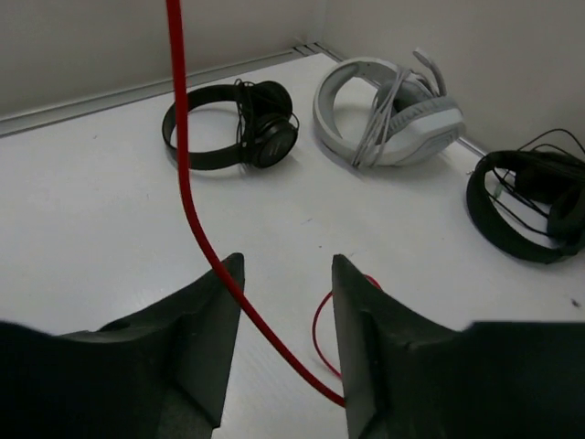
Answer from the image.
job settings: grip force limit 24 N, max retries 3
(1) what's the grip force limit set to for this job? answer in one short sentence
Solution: the grip force limit is 24 N.
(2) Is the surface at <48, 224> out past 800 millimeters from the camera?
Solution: No.
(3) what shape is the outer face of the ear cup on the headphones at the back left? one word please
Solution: round
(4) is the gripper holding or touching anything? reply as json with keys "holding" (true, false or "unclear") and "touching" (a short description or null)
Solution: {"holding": "unclear", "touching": "a red cable that passes across the fingers"}
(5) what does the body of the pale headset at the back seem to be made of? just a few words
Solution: mostly hard plastic
